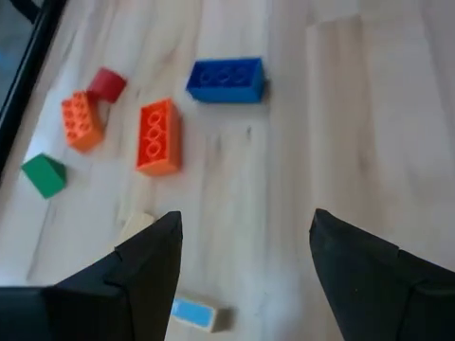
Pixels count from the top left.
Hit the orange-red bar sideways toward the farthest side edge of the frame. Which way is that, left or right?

Right

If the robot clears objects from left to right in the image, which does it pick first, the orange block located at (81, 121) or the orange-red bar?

The orange block

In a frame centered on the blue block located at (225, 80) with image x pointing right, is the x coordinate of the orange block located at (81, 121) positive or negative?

Negative

